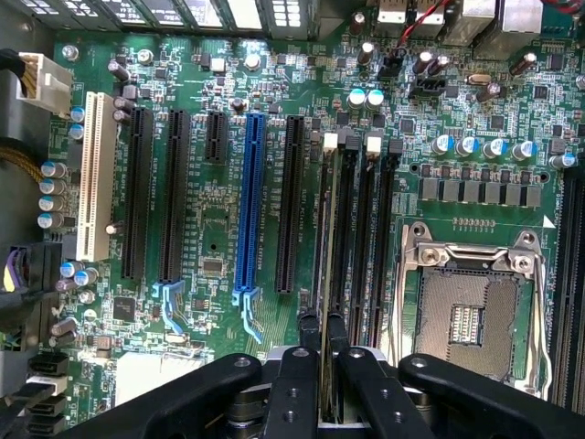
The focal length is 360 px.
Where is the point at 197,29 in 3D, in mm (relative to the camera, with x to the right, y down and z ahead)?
(-49, -102, 188)

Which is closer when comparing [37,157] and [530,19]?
[530,19]

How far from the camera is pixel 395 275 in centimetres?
18.8

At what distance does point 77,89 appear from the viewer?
0.20m

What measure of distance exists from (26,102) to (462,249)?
0.24m

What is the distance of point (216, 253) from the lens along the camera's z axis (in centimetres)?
19.4

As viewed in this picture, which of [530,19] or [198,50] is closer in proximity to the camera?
[530,19]

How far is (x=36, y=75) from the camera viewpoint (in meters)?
0.17

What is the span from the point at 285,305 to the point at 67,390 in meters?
0.13

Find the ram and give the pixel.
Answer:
(329, 248)

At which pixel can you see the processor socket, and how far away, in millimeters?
[466, 312], 186 millimeters

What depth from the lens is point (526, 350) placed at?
0.609 feet

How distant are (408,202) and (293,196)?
0.06 m

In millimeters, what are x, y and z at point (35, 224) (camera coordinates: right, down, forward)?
(-141, 0, 196)

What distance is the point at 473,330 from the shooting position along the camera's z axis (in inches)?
7.33

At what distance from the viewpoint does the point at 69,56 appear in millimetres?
193

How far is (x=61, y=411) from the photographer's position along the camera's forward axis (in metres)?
0.20

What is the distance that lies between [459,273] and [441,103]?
0.09m

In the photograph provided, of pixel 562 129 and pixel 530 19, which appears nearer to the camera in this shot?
pixel 530 19
